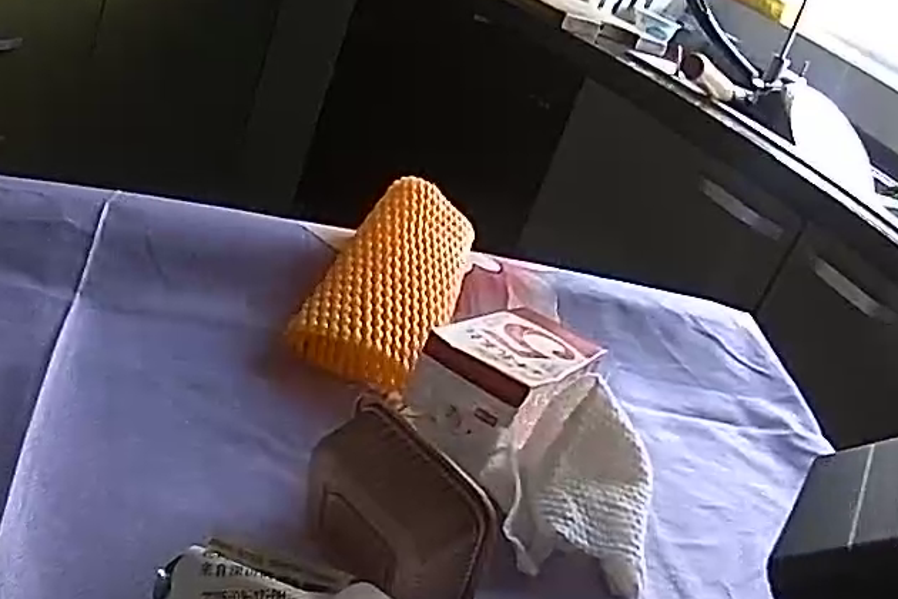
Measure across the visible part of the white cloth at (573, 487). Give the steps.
True size ≈ 8.2 cm
Endpoints: (542, 420), (626, 598)
Apparent size = √((626 - 542)² + (598 - 420)²) = 197 px
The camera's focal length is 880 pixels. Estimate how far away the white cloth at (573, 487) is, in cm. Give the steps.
Distance from the camera = focal length · true size / apparent size = 880 · 8.2 / 197 = 36.6 cm
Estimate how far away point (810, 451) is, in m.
0.492
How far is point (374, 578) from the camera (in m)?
0.293
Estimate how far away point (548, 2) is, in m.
1.181
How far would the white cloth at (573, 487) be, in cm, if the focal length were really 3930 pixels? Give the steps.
Distance from the camera = focal length · true size / apparent size = 3930 · 8.2 / 197 = 163.6 cm
